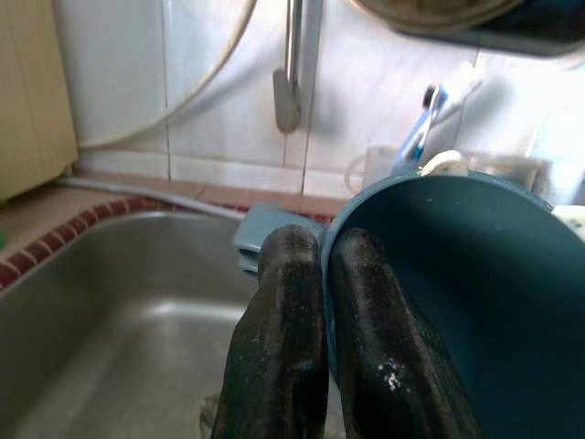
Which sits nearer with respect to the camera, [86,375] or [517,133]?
[86,375]

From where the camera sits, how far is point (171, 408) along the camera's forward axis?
377mm

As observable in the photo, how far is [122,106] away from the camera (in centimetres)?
48.2

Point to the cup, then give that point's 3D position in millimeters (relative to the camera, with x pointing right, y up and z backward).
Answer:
(466, 311), at (69, -38, -148)

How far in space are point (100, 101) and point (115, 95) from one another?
23 mm

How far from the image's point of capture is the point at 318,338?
0.061 meters

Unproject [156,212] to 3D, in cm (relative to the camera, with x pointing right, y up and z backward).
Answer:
(-17.0, 0.8, -44.3)

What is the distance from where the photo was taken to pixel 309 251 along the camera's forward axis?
84 mm

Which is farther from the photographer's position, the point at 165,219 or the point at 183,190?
the point at 183,190

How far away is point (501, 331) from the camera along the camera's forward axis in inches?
5.28

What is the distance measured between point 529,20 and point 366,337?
463 mm

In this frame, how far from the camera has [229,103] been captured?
475mm

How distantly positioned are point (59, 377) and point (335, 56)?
45.7 centimetres

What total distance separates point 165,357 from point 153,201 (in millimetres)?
189

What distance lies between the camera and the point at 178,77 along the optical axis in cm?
46.5

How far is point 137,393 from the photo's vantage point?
0.388 metres

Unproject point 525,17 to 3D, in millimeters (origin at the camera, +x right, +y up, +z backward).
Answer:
(242, 213, -385)

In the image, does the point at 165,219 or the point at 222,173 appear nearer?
the point at 165,219
